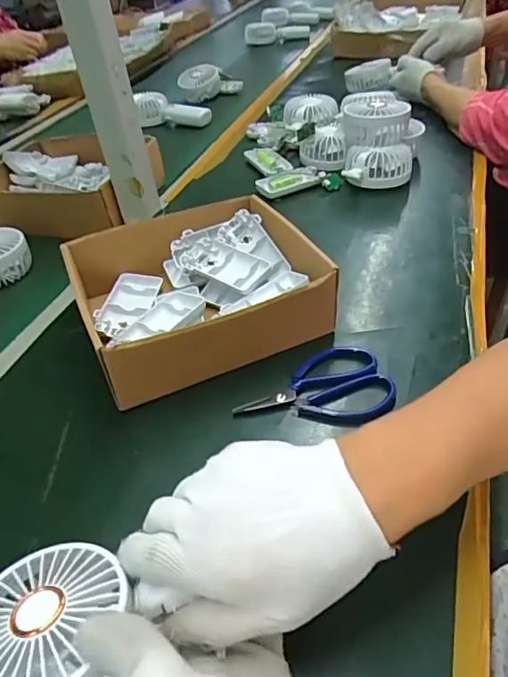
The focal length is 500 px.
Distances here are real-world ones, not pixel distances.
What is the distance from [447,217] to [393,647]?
0.484 meters

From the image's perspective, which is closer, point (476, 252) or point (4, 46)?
point (476, 252)

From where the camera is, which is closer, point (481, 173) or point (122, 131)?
point (122, 131)

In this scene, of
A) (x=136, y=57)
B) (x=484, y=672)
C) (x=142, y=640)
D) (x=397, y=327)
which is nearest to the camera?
(x=142, y=640)

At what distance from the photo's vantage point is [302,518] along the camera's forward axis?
0.237 meters

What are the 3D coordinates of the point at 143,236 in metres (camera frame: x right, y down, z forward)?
(-0.115, -0.106, 0.523)

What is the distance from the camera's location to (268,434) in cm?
39.1

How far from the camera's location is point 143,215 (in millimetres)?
632

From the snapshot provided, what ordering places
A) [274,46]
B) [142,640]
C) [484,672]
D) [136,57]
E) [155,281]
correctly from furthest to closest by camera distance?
[274,46] > [136,57] > [155,281] > [484,672] > [142,640]

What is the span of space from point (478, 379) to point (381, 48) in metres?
1.143

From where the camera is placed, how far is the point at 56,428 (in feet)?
1.326

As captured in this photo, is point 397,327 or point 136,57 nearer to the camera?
point 397,327

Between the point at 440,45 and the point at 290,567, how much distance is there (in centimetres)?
101.2

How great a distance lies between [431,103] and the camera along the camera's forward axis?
33.41 inches

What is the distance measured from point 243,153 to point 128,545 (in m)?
0.623

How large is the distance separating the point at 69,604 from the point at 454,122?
2.727 ft

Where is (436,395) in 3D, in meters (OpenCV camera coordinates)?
(0.110, 0.034, 0.303)

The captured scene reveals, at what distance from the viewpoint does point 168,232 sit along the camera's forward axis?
52.8 centimetres

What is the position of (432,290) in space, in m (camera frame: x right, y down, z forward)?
(0.181, -0.048, 0.510)

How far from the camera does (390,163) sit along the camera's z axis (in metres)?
0.664

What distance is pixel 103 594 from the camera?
0.862 ft

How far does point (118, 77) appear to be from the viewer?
1.757ft

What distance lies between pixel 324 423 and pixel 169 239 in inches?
10.30
